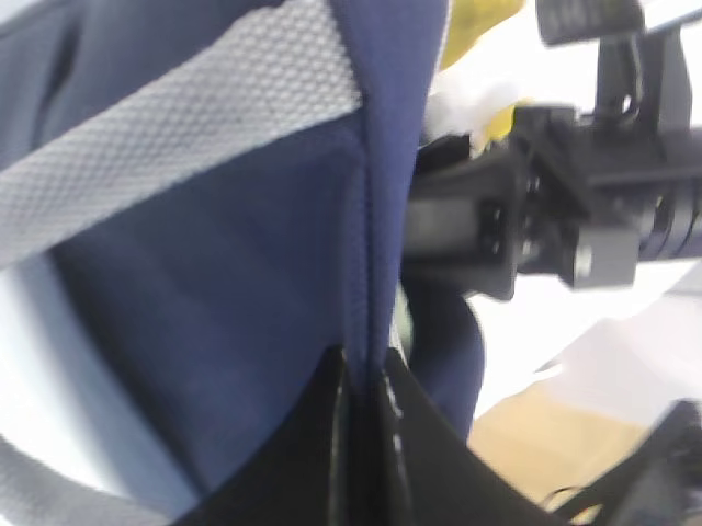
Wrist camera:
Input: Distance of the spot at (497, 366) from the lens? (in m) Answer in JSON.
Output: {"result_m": 0.420}
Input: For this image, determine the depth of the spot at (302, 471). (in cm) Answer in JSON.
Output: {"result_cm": 7.2}
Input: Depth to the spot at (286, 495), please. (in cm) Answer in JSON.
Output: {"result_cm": 6.6}
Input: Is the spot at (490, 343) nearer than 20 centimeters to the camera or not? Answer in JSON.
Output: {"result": false}
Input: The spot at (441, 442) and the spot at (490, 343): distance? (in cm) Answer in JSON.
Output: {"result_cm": 35.2}
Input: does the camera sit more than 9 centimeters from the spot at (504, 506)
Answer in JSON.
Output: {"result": false}
